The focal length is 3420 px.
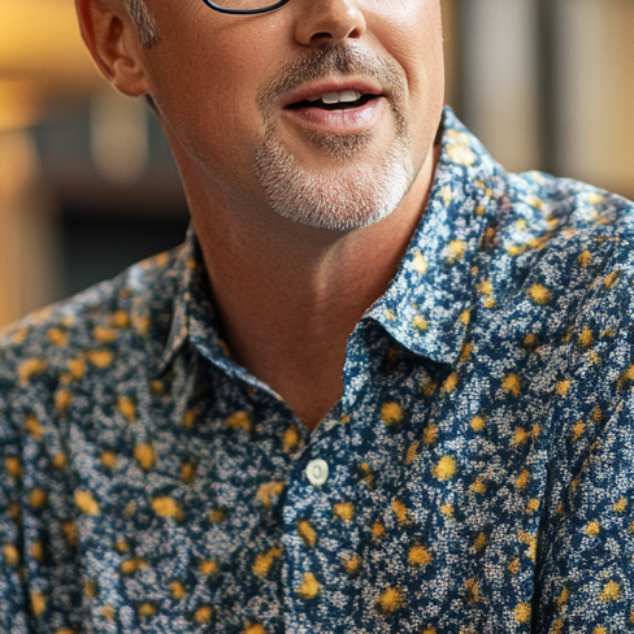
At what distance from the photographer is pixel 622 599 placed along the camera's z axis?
185 centimetres

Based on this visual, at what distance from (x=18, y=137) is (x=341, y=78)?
8.52 feet

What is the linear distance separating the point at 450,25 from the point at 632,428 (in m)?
3.14

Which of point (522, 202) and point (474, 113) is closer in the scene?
point (522, 202)

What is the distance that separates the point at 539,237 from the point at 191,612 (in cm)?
34

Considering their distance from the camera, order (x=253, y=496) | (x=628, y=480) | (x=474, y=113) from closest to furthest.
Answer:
(x=628, y=480)
(x=253, y=496)
(x=474, y=113)

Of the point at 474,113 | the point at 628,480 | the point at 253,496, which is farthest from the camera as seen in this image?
the point at 474,113

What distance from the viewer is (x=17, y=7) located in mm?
3723

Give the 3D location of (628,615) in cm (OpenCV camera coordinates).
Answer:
(17, 16, 184)

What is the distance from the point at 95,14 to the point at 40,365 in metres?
0.26

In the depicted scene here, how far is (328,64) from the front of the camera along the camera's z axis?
2154 millimetres

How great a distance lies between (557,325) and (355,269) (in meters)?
0.21

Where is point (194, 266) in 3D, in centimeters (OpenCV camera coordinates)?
(-9, -4, 243)

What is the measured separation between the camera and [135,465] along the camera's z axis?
7.71 feet

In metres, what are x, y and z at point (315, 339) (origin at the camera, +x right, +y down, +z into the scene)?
(0.00, 0.02, 2.30)

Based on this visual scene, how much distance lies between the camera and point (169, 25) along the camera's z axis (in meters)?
2.30

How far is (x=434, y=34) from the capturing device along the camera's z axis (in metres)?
2.26

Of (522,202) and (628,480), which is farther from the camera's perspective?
(522,202)

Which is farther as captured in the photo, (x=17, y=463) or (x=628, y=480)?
(x=17, y=463)

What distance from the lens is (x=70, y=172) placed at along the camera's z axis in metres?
4.87

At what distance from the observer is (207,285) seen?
7.97 feet

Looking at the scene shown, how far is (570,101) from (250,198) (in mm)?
2876

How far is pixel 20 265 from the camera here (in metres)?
4.70
